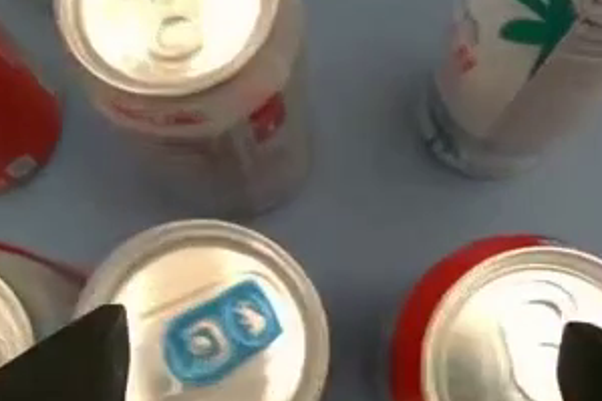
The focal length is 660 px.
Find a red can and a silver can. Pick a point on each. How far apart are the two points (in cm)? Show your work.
Red can: at (496, 299), depth ≈ 14.0 cm
Silver can: at (178, 5), depth ≈ 16.0 cm
Offset in the image plane ≈ 10.0 cm
Depth offset = 16.0 - 14.0 = 2.0 cm
Total distance = √(offset in the image plane² + depth offset²) = √(10.0² + 2.0²) = 10.2 cm
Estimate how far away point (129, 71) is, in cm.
16.0
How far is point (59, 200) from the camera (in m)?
0.28
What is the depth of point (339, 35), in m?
0.29
